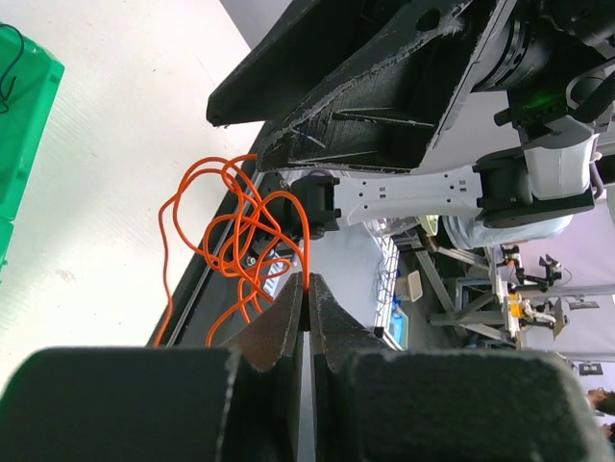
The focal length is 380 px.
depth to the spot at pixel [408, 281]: 3111 mm
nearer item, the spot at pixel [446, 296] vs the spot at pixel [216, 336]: the spot at pixel [216, 336]
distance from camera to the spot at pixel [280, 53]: 171 mm
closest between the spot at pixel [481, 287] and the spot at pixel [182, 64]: the spot at pixel [182, 64]
